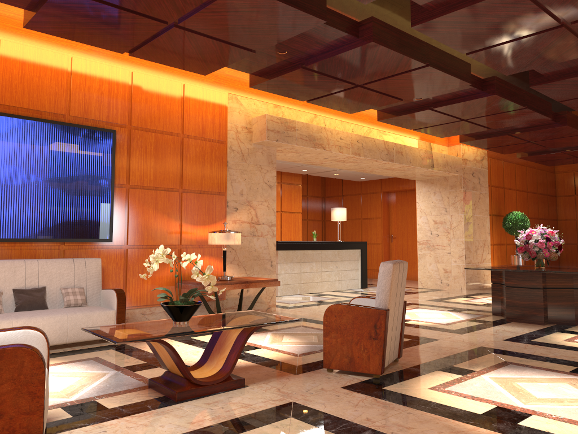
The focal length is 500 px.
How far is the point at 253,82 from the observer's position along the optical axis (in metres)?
6.92

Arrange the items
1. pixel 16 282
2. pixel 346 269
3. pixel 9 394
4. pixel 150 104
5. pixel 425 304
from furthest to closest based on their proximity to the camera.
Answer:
pixel 346 269
pixel 425 304
pixel 150 104
pixel 16 282
pixel 9 394

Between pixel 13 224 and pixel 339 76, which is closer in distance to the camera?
pixel 13 224

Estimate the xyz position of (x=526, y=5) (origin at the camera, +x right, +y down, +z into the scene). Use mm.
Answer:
(2169, -1749, 4570)

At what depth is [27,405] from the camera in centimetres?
252

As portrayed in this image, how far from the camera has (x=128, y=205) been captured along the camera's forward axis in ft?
21.8

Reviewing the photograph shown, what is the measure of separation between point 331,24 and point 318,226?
1207cm

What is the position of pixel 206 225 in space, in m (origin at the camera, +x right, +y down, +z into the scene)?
(-1.23, 0.43, 7.43)

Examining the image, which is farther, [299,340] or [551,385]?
[299,340]

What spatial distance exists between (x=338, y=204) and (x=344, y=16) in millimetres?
11569

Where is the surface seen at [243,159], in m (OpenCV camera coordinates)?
(-0.73, -0.61, 8.04)

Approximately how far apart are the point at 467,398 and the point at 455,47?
371cm

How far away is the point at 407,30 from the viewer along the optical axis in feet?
23.6

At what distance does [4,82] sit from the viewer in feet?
18.8

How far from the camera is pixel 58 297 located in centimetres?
565

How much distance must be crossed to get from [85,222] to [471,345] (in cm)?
476

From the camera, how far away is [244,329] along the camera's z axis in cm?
407

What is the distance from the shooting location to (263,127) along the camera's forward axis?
7.98 meters

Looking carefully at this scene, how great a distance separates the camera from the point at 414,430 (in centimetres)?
300

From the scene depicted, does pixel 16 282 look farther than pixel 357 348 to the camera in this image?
Yes

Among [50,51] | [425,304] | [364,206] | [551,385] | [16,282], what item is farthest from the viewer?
[364,206]

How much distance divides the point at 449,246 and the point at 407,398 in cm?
909

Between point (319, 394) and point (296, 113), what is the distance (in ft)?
19.5
